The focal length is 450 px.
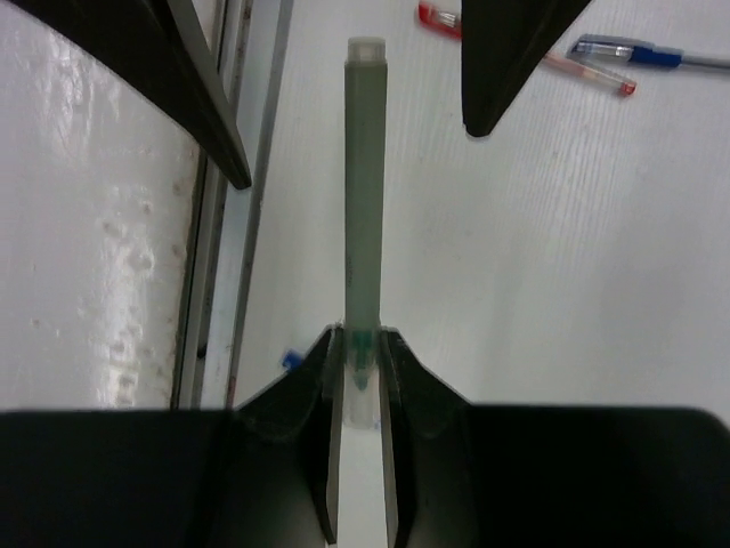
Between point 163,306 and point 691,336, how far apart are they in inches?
14.67

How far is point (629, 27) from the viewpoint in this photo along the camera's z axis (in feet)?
0.923

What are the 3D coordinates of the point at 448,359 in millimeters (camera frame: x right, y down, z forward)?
(62, 61, 316)

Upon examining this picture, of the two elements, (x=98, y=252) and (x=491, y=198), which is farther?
(x=98, y=252)

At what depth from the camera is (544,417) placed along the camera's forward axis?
0.034 m

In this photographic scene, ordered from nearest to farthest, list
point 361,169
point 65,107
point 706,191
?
point 361,169
point 706,191
point 65,107

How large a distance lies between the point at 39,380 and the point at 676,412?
43.9 centimetres

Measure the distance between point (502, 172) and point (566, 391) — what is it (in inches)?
6.14

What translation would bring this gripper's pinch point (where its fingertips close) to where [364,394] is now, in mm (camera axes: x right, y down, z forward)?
(1, 21, 5)

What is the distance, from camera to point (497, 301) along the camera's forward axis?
1.012ft

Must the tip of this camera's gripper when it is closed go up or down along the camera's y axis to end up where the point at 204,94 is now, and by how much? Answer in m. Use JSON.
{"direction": "up", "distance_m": 0.062}

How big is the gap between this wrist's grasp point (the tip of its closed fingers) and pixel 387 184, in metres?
0.181

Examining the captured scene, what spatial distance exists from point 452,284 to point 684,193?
0.160m

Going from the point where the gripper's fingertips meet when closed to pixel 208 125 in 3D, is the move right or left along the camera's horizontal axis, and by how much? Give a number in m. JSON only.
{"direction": "left", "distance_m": 0.039}

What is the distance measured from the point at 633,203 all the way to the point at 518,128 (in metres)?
0.090

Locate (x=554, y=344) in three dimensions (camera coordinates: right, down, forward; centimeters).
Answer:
(13.3, 4.9, 30.6)

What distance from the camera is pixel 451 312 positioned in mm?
313

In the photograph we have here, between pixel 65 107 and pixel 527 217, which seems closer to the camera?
pixel 527 217

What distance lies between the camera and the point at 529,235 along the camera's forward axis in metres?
0.301

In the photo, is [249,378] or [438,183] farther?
[249,378]

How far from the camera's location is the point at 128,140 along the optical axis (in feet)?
1.081

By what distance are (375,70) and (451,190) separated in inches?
7.65

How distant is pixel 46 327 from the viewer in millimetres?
354

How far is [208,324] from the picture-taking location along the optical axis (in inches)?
13.74

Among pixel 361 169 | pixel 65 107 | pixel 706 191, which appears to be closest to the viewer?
pixel 361 169

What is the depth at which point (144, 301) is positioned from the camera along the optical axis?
34.1 cm

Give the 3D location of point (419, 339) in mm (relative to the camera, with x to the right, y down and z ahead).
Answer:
(41, 48, 318)
